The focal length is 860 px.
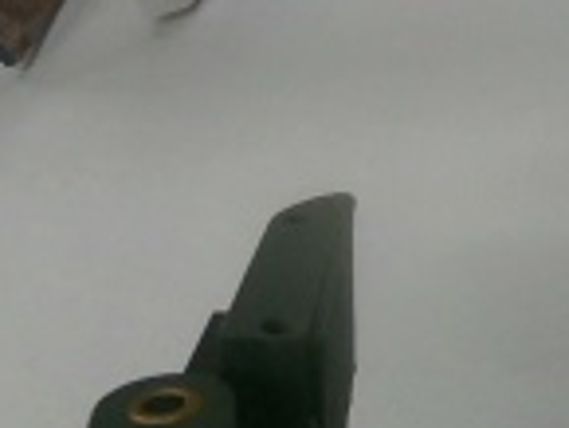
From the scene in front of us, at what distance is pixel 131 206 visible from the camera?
24.2 cm

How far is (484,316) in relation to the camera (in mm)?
166

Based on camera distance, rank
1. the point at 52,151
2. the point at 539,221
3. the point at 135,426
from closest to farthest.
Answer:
the point at 135,426 < the point at 539,221 < the point at 52,151

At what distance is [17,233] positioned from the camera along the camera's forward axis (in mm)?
260

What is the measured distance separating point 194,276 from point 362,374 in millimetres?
58

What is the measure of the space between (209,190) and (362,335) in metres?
0.07

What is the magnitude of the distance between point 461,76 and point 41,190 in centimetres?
13.3

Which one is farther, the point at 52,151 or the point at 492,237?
the point at 52,151

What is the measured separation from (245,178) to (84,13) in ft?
0.43

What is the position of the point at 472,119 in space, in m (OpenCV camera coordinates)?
(0.044, -0.022, 0.197)

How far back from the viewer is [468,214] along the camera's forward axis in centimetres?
18.2

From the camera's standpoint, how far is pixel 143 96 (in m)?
0.27

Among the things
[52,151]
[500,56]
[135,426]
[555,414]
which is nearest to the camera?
[135,426]

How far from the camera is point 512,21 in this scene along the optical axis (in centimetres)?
20.9

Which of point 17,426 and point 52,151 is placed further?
point 52,151

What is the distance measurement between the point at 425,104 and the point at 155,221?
0.256 ft

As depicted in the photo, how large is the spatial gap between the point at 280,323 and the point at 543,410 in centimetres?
8.9

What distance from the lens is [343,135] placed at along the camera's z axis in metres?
0.22

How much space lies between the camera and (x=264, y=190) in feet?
0.72

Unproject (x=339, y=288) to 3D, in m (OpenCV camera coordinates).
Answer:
(0.006, 0.008, 0.090)

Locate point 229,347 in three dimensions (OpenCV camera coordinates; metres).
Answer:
(-0.004, 0.012, 0.075)

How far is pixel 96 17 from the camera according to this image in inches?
12.44

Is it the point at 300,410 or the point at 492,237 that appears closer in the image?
the point at 300,410
